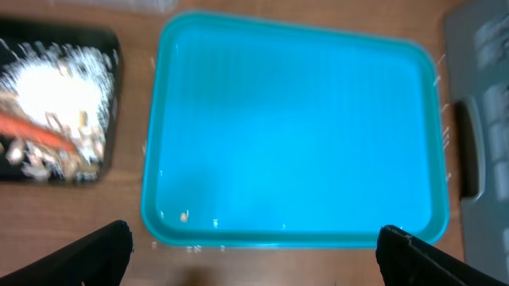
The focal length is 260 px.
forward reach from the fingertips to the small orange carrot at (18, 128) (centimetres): 19.7
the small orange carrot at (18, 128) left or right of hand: left
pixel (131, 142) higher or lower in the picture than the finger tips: higher
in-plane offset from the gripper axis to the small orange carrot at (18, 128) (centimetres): 26.8 left, then 4.0 down
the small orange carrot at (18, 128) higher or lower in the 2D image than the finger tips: higher
